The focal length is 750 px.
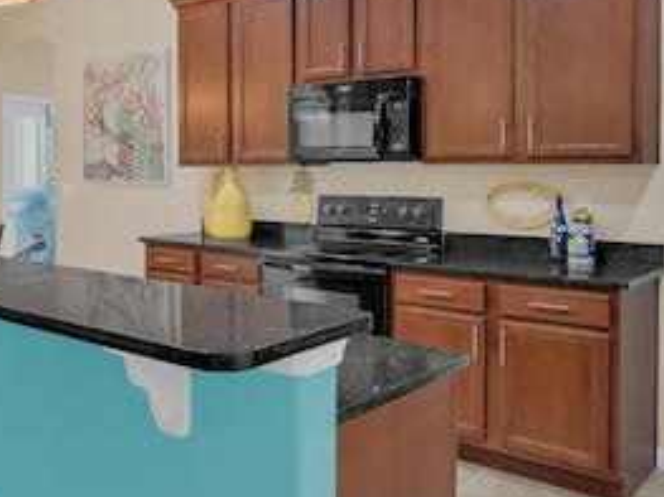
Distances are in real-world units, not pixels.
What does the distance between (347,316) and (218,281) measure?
294 centimetres

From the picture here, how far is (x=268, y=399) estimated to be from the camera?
1.31 meters

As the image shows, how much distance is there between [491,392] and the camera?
346 centimetres

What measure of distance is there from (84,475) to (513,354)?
2.17 metres

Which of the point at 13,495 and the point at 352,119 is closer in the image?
the point at 13,495

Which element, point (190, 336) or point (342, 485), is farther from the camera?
point (342, 485)

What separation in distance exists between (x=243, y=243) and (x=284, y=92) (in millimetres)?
913

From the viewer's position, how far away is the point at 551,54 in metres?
3.41

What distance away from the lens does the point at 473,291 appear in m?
3.43

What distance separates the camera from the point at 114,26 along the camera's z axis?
17.6ft

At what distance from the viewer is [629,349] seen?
3.31 meters

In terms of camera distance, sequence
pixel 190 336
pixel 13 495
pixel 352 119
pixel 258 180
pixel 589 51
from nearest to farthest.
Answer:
pixel 190 336, pixel 13 495, pixel 589 51, pixel 352 119, pixel 258 180

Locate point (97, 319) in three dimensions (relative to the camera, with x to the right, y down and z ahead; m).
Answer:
(-0.43, 0.13, 1.35)

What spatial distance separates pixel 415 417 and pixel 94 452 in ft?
2.24

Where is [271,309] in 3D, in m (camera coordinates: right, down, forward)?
(-0.12, 0.11, 1.46)

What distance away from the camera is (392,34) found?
381 cm

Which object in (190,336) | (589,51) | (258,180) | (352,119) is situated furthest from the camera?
(258,180)

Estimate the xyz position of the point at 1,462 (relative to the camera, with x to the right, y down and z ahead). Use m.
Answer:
(-0.82, 0.53, 1.81)

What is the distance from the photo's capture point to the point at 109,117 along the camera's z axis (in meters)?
5.40

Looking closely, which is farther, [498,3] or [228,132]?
[228,132]

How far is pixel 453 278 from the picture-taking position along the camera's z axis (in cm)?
347

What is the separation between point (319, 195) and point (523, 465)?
71.3 inches

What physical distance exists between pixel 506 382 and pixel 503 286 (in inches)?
16.0
